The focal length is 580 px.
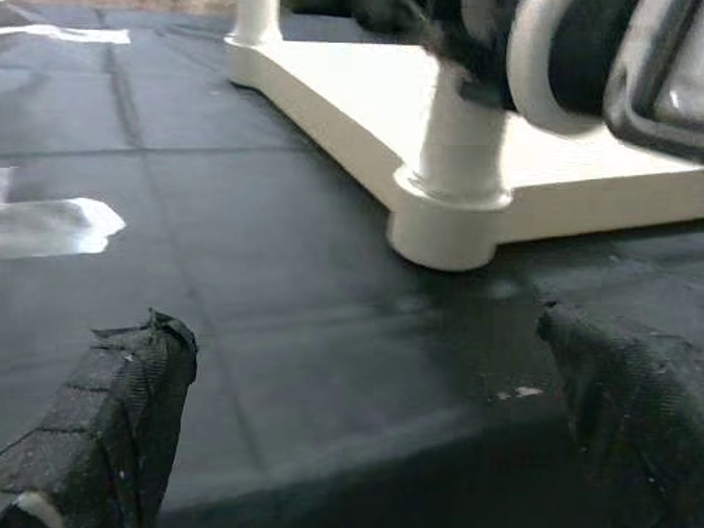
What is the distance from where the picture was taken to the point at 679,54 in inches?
5.71

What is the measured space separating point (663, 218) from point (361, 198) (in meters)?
0.185

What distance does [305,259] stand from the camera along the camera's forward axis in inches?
11.04

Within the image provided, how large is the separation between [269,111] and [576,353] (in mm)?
424

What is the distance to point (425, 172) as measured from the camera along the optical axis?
0.276 meters

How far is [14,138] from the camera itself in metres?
0.364

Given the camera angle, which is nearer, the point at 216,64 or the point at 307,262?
the point at 307,262

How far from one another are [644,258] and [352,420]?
0.218 meters

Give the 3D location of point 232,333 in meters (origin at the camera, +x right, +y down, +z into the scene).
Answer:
(-0.047, 0.027, 0.224)

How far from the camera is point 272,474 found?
170mm

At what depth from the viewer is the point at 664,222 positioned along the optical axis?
36.3cm

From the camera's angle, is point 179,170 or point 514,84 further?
point 179,170

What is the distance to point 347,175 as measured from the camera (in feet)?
1.254

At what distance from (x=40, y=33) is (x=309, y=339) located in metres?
0.574

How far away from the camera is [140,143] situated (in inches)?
15.12

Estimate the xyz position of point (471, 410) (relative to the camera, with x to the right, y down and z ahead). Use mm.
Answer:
(42, 52, 204)

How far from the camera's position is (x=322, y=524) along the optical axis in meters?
0.172

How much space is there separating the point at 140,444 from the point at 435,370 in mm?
158

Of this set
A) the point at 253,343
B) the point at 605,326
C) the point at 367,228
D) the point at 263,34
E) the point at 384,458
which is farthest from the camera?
the point at 263,34

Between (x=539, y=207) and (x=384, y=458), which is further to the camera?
(x=539, y=207)

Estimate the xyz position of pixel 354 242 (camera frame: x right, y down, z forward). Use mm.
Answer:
(1, -11, 301)

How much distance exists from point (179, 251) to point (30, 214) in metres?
0.081

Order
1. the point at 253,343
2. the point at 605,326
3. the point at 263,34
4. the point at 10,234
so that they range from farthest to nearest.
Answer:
the point at 263,34, the point at 10,234, the point at 253,343, the point at 605,326
